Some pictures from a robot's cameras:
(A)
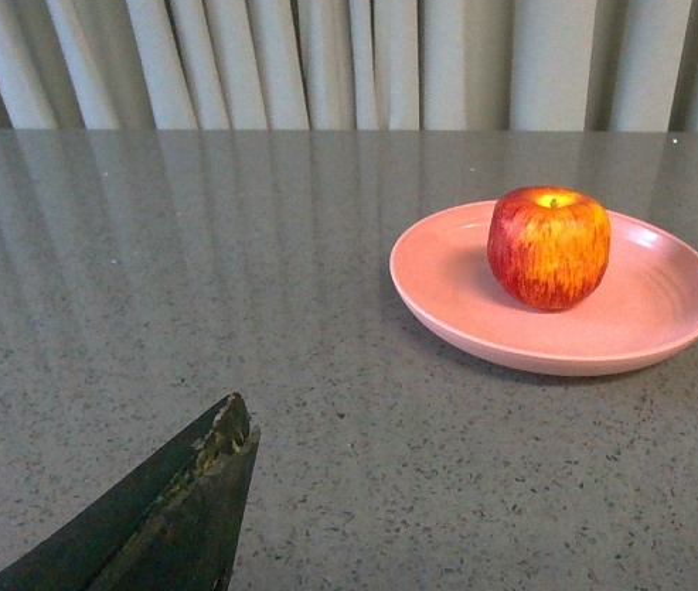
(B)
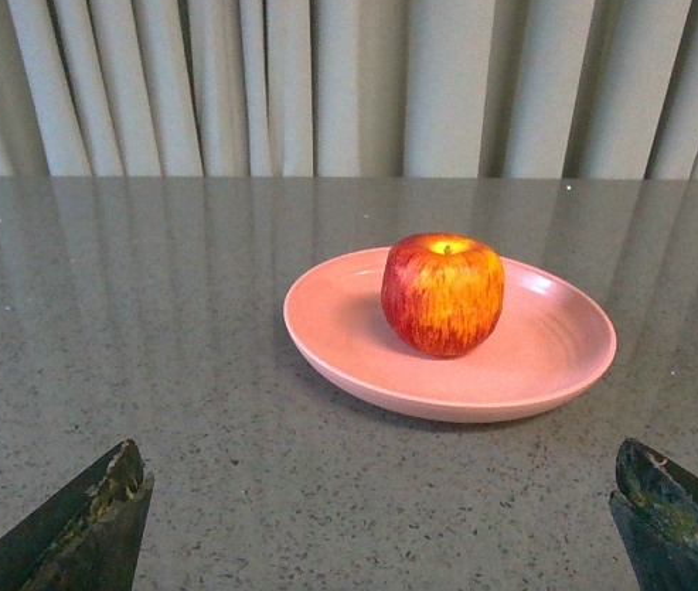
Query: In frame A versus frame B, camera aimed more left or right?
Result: left
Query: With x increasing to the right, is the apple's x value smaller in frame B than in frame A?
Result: yes
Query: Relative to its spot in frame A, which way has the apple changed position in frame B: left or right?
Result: left
